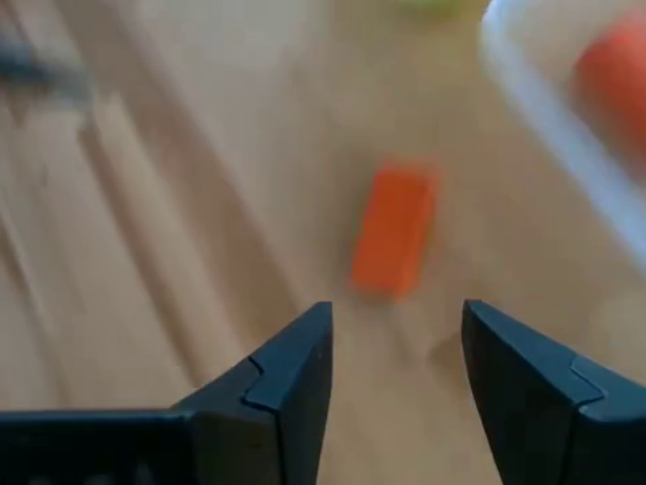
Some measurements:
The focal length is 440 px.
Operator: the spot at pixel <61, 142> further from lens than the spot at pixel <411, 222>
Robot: Yes
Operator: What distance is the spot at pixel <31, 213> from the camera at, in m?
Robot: 0.332 meters
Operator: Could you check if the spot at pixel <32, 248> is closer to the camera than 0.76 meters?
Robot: Yes
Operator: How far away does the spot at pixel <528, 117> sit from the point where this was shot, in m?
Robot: 0.203 meters
